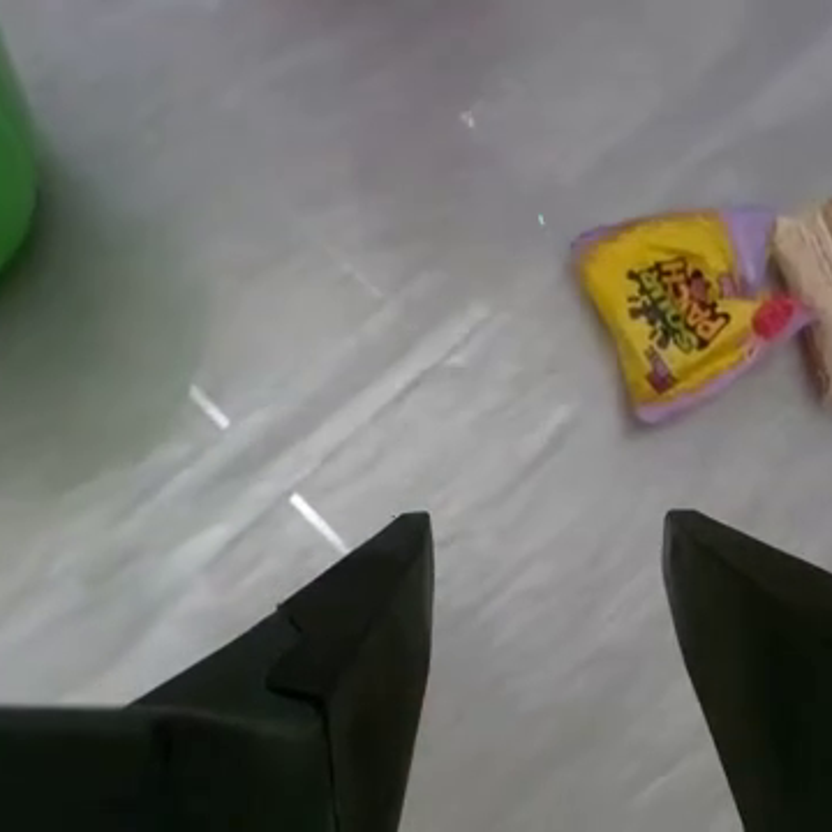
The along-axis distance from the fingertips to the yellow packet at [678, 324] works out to 17.1 centimeters.
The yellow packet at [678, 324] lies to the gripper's right.
